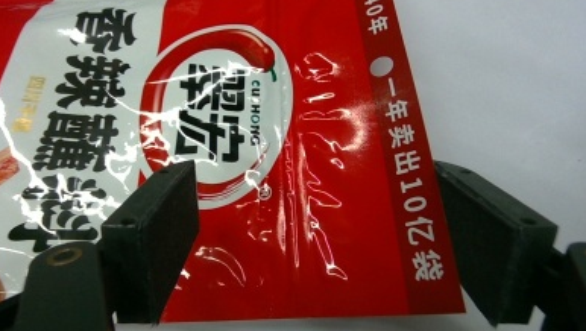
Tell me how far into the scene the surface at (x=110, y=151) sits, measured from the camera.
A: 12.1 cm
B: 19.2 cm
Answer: A: 12.1 cm
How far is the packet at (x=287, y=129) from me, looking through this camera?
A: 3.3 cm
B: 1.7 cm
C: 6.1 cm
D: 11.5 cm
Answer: D: 11.5 cm
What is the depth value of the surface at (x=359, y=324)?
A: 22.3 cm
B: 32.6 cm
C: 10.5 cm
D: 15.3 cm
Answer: C: 10.5 cm
